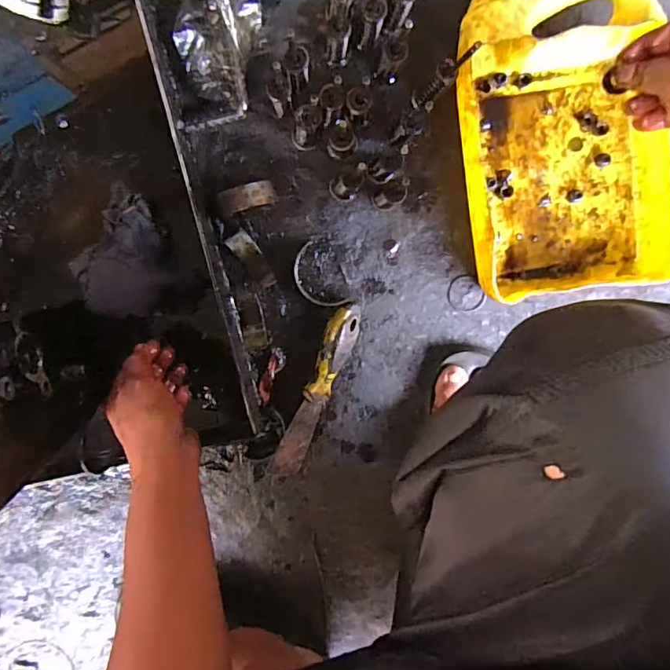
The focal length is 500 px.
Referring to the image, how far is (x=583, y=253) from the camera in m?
0.54

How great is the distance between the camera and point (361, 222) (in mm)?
523

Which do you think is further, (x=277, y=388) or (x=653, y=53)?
(x=277, y=388)

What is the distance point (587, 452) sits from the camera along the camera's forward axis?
18.6 cm

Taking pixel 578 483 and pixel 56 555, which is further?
pixel 56 555

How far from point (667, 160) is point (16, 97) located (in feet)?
2.02

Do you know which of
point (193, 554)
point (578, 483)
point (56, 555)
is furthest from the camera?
point (56, 555)

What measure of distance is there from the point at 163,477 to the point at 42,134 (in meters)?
0.36

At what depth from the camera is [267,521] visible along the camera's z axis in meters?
0.57

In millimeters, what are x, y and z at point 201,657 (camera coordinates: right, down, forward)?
(-84, 200, 314)

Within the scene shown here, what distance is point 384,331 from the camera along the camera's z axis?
1.775ft

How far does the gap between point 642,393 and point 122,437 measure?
34.3cm

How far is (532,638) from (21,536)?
55.2 cm

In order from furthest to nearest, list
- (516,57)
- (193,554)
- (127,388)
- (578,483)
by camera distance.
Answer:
(516,57) > (127,388) > (193,554) > (578,483)

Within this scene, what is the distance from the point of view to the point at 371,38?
468 mm

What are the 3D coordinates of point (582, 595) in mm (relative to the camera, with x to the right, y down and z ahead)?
(97, 103, 209)

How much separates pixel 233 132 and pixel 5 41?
231 mm

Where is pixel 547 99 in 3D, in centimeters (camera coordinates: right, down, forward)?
(21.1, -23.7, 50.6)

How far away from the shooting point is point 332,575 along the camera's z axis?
590 millimetres

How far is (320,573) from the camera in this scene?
58.4cm

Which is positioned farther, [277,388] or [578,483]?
[277,388]

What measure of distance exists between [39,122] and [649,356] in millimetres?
535

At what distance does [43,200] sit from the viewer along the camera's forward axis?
0.48 m
